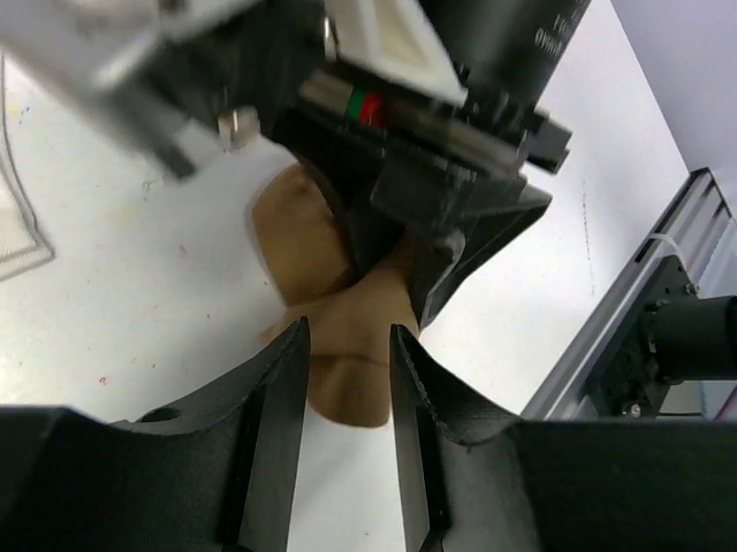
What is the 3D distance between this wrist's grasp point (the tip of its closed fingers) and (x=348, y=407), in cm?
3.2

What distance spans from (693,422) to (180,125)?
0.069m

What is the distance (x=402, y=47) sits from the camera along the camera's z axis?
8.6 centimetres

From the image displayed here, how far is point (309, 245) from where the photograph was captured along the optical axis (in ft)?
0.666

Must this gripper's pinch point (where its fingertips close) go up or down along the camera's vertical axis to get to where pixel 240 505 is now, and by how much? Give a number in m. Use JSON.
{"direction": "down", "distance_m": 0.019}

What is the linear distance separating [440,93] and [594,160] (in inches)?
13.99

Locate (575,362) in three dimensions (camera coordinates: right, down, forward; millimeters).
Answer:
(150, 60, 322)

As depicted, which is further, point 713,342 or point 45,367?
point 713,342

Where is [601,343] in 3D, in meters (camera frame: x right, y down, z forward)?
(0.180, 0.049, 0.343)

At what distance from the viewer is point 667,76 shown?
51.1 cm

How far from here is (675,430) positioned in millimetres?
33

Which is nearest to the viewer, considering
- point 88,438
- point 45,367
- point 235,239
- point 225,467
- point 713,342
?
point 88,438

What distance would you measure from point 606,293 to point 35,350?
374 mm

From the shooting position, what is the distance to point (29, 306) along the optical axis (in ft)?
0.511

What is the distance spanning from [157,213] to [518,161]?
14.7 cm

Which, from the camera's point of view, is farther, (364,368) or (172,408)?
(364,368)

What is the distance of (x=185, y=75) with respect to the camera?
0.061 m

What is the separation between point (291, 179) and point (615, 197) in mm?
325

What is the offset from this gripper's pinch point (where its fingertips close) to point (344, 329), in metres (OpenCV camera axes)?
(-0.003, 0.002, 0.028)

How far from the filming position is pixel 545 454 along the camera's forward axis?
0.104ft

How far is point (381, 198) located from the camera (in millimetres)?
107

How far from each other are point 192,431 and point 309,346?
3.42 inches

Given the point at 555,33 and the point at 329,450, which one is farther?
the point at 329,450

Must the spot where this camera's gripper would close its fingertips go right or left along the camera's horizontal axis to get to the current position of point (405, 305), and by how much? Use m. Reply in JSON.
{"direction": "right", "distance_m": 0.022}

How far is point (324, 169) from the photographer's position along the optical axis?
0.464 ft

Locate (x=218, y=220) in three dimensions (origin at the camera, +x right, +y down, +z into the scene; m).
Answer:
(-0.066, -0.026, 0.199)

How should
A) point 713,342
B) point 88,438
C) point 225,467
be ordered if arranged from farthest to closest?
1. point 713,342
2. point 225,467
3. point 88,438
